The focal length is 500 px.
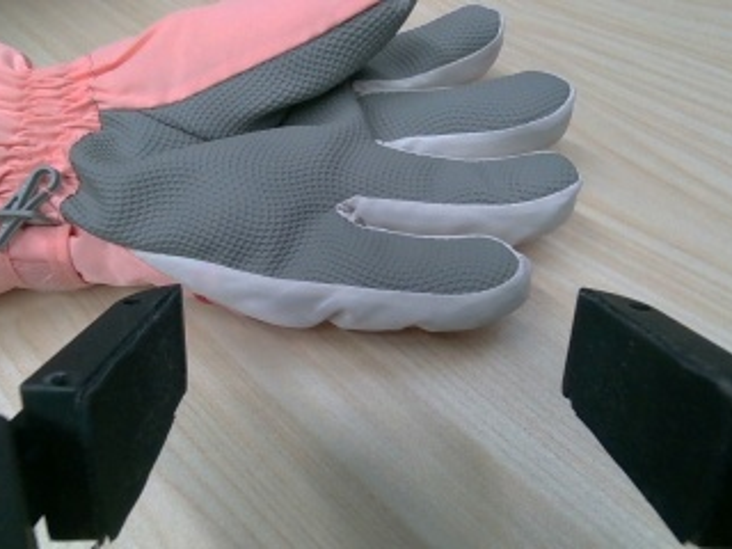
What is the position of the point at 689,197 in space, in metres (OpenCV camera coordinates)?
(0.108, -0.026, 0.175)

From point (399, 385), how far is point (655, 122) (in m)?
0.14

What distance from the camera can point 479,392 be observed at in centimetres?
14.0

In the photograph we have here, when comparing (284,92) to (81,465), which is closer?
(81,465)

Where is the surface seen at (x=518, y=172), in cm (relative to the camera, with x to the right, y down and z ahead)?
(4.5, -3.0, 15.1)

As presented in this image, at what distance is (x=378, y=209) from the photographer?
0.463 ft

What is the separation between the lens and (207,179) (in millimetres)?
131

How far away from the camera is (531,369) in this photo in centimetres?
14.4

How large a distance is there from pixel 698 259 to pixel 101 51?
0.652 ft

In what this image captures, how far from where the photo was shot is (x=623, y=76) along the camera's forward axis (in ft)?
0.67

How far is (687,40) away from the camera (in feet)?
0.71

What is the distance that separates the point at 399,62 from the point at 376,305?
3.58 inches

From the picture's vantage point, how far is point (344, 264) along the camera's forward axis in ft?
0.43

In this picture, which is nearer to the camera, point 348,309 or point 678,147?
point 348,309

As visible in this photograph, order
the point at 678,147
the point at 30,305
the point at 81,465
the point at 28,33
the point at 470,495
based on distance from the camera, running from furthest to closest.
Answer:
the point at 28,33 > the point at 678,147 > the point at 30,305 > the point at 470,495 > the point at 81,465

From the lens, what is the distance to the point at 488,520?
0.12 meters

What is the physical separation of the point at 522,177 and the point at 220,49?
9.7 centimetres

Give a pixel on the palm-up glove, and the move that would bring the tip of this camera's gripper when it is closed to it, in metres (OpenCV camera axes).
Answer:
[277,181], offset (-0.024, -0.031, 0.020)
